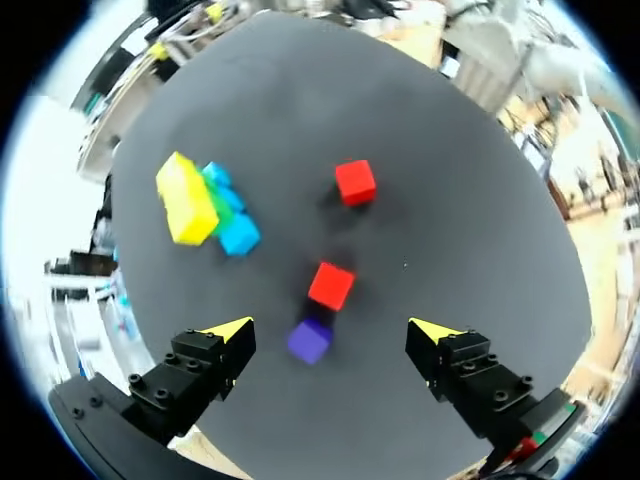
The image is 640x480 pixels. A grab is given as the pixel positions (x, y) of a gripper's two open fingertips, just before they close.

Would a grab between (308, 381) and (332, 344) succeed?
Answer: No

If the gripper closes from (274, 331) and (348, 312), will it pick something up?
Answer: No

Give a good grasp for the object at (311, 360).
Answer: [[292, 319], [335, 352]]

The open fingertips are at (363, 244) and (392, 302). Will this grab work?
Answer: No

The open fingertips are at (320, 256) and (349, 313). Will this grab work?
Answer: Yes

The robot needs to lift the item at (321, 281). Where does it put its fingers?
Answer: [[310, 272], [360, 296]]

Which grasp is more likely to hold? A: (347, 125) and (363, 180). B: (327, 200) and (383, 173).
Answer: B

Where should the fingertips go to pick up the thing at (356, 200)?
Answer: [[330, 195], [381, 179]]

